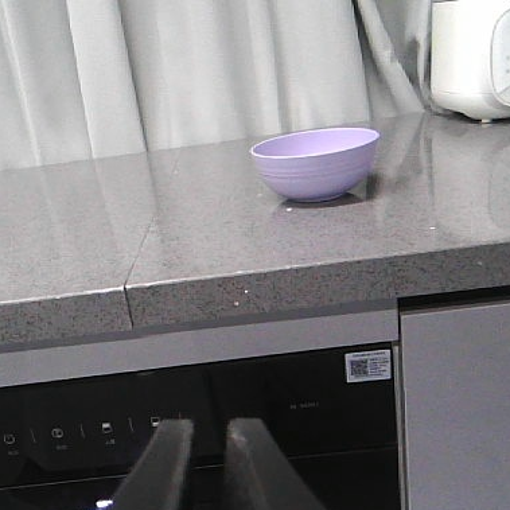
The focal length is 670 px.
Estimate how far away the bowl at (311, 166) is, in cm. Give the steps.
Physical size ≈ 11.6 cm
Opposite edges: (259, 173), (374, 158)
Apparent size = √((374 − 259)² + (173 − 158)²) = 116 px
Depth = focal length × physical size ÷ apparent size = 670 × 11.6 ÷ 116 = 67.0 cm
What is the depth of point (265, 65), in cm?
109.7
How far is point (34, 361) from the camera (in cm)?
59.9
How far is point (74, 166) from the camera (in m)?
1.107
